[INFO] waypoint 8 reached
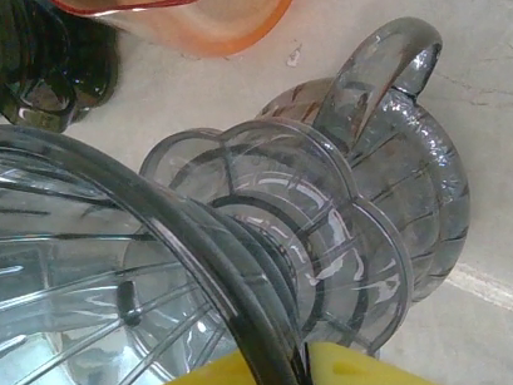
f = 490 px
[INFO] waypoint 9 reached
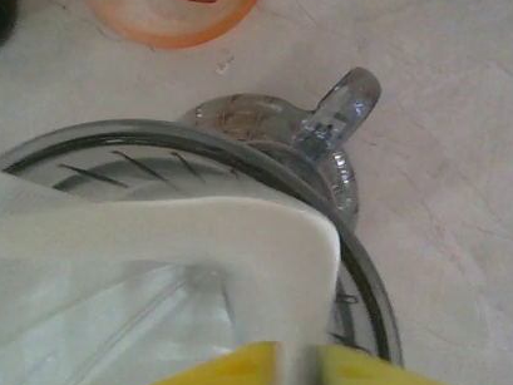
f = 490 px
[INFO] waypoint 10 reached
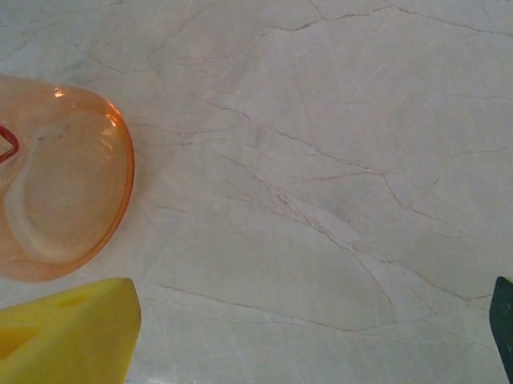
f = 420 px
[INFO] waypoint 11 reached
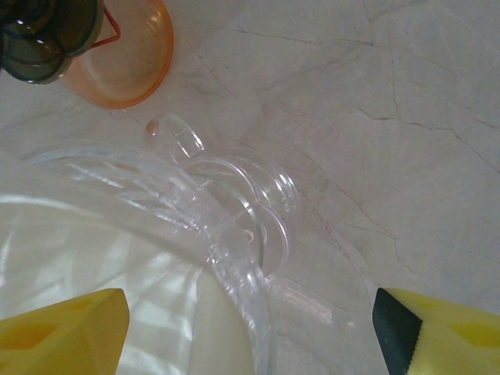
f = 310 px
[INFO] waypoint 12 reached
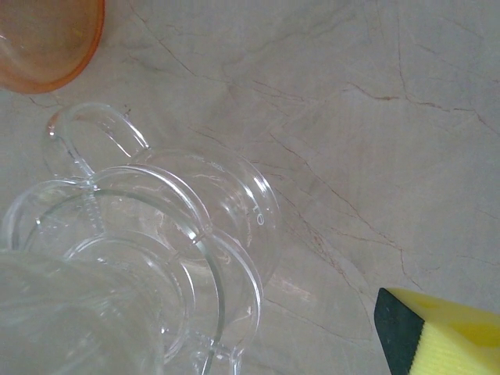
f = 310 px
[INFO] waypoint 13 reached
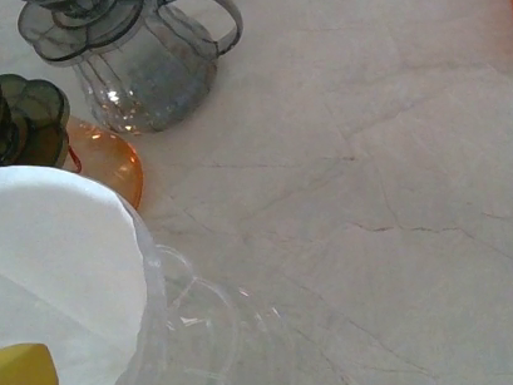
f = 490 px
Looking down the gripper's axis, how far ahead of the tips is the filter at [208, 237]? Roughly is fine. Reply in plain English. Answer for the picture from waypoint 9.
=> It's 11 mm.
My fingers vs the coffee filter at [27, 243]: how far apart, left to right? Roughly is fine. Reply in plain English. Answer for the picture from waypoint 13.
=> Probably 88 mm to the left.
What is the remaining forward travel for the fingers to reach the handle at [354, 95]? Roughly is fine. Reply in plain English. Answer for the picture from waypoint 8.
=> That'd be 72 mm.
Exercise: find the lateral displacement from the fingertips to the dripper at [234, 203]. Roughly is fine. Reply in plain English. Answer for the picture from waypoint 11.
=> Probably 12 mm to the left.
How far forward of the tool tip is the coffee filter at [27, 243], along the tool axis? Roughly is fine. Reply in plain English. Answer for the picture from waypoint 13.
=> Around 67 mm forward.
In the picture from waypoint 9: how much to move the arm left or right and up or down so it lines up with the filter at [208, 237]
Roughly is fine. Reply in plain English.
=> 17 mm to the left and 22 mm up.
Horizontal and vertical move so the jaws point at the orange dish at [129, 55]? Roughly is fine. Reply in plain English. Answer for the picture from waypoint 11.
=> Go 102 mm to the left and 60 mm up.
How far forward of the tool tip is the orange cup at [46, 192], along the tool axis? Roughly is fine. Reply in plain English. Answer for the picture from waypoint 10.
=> Roughly 133 mm ahead of the tips.
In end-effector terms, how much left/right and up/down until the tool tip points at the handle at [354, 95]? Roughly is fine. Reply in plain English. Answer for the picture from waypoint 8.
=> About 17 mm to the right and 32 mm up.
